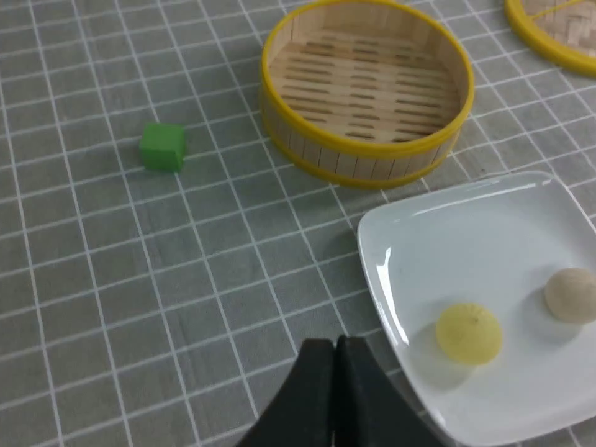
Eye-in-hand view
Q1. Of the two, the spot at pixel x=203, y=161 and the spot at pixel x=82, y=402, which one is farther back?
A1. the spot at pixel x=203, y=161

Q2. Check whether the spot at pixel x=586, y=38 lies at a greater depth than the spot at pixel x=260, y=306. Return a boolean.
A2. true

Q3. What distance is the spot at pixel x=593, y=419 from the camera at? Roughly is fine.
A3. approximately 18 in

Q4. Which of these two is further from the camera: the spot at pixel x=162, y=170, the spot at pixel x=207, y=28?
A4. the spot at pixel x=207, y=28

